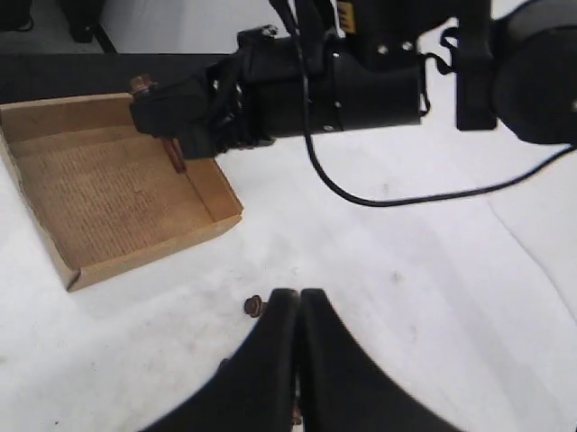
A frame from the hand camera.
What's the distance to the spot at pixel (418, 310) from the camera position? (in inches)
21.3
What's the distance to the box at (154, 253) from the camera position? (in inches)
14.3
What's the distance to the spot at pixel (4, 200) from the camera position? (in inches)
13.7
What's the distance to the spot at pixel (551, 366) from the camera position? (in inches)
24.5
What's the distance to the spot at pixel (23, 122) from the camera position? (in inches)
14.5
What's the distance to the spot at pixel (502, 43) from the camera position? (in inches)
9.3
